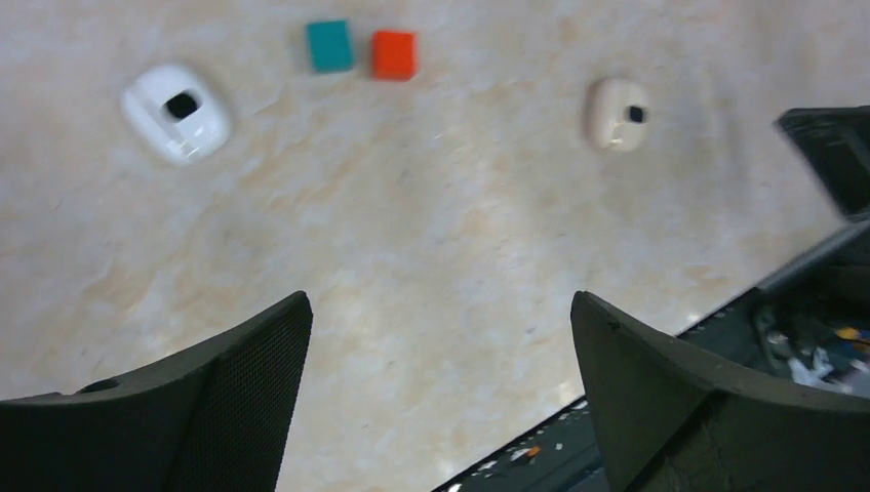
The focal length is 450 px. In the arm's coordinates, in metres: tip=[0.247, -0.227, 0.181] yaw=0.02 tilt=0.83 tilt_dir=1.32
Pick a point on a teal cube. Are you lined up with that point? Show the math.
Teal cube: at (327, 35)
Going straight down, the gripper lands at: (376, 254)
Error right in the image ~ -0.032 m
Error up in the image ~ 0.135 m
Image right, in the arm's axes = (cos(yaw), sin(yaw)) = (cos(0.02), sin(0.02)) = (1.000, 0.020)
Image up, in the arm's axes = (-sin(yaw), cos(yaw)) = (-0.020, 1.000)
Move = error right * image right + error up * image up = -0.032 * (1.000, 0.020) + 0.135 * (-0.020, 1.000) = (-0.035, 0.134) m
Goal = tip + move = (0.247, -0.227) + (-0.035, 0.134) = (0.212, -0.093) m
Distance to move = sqrt((-0.035)**2 + 0.134**2) = 0.138 m
Lined up (within 0.02 m)? 0.138 >= 0.02, so no
